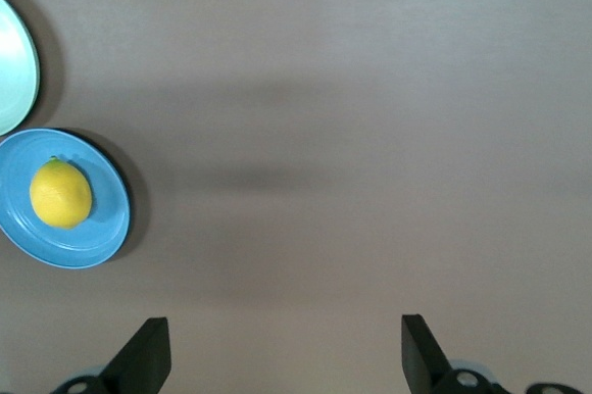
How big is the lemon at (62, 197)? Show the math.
True size ≈ 7.7 cm
Edges: (37, 172), (84, 219)
Apparent size = sqrt((84 - 37)^2 + (219 - 172)^2) = 66 px
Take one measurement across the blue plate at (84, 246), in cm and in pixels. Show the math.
True size ≈ 19.8 cm
Edges: (2, 142), (113, 254)
Apparent size = sqrt((113 - 2)^2 + (254 - 142)^2) = 158 px
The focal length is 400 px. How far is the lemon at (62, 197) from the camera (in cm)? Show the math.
Distance from the camera = focal length * true size / apparent size = 400 * 7.7 / 66 = 46.7 cm
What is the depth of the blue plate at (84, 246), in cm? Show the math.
Distance from the camera = focal length * true size / apparent size = 400 * 19.8 / 158 = 50.1 cm
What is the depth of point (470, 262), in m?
0.506
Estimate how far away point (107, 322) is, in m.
0.600
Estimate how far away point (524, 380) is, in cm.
55.2
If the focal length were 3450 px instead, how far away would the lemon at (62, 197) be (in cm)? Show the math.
Distance from the camera = focal length * true size / apparent size = 3450 * 7.7 / 66 = 402.5 cm
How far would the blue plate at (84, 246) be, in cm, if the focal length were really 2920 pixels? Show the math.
Distance from the camera = focal length * true size / apparent size = 2920 * 19.8 / 158 = 365.9 cm
